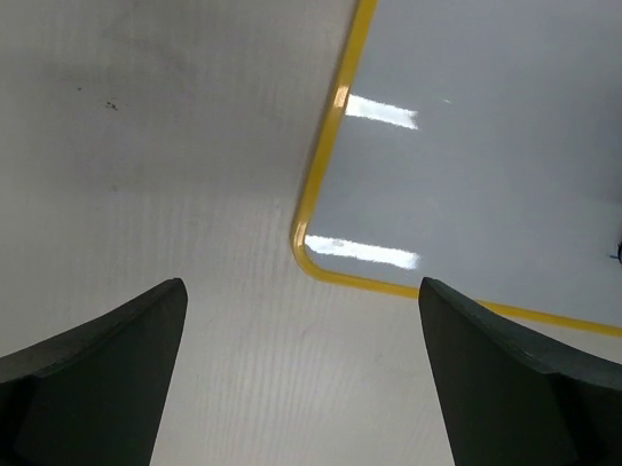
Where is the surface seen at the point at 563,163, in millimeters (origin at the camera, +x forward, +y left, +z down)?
(202, -113, -31)

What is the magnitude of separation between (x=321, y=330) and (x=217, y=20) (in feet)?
0.47

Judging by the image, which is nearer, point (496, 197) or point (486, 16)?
point (486, 16)

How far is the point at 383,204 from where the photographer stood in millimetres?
200

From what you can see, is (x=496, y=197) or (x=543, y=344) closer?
(x=543, y=344)

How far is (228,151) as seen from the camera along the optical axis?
0.600 ft

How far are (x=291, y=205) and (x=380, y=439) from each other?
15.2 cm

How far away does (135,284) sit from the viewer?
0.20 meters

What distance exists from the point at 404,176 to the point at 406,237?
2.9 cm

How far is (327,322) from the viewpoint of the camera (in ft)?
0.72

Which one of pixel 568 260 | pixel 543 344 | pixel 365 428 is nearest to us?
pixel 543 344

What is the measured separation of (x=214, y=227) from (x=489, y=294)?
139 mm

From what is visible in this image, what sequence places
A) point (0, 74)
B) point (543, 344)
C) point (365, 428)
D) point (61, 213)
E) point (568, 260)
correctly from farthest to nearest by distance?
point (365, 428), point (568, 260), point (61, 213), point (0, 74), point (543, 344)

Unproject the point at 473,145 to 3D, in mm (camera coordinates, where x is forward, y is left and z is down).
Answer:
(194, -70, -37)

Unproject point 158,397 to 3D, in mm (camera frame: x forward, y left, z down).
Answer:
(121, 42, 45)

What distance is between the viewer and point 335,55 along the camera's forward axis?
0.17 meters

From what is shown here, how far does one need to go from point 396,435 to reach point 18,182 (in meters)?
0.23

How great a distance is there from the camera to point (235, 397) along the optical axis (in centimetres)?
23.2

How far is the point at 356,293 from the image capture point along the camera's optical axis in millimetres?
216

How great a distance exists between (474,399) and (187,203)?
0.14 metres

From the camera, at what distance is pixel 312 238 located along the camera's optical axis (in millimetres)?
202

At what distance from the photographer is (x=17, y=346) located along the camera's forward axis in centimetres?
20.6

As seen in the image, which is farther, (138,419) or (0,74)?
(0,74)
